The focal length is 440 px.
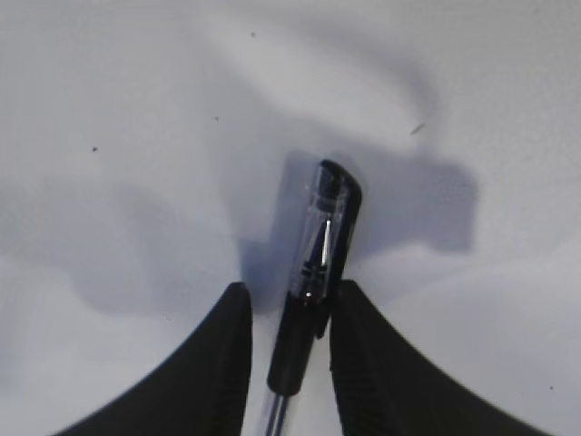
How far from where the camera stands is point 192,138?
0.110m

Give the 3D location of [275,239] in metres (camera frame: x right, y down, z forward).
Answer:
(-0.005, 0.010, 0.118)

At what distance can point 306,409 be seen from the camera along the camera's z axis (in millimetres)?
137

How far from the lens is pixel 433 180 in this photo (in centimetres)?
11.1

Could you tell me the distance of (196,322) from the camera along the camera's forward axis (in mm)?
128

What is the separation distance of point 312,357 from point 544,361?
66 mm

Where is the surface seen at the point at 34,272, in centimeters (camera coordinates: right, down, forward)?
(-7.2, 2.0, 12.5)

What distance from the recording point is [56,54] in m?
0.105

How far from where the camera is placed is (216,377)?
74 mm

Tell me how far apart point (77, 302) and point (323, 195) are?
78mm

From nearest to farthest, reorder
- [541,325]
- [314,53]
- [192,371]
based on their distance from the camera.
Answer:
1. [192,371]
2. [314,53]
3. [541,325]

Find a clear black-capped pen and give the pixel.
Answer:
[323, 236]

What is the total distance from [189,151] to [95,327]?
6.1 centimetres

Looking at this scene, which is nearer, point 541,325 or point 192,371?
point 192,371

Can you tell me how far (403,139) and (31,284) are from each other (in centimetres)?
10.9

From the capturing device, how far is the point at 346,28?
100 mm

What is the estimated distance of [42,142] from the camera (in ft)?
0.368

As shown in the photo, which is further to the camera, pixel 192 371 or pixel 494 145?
pixel 494 145
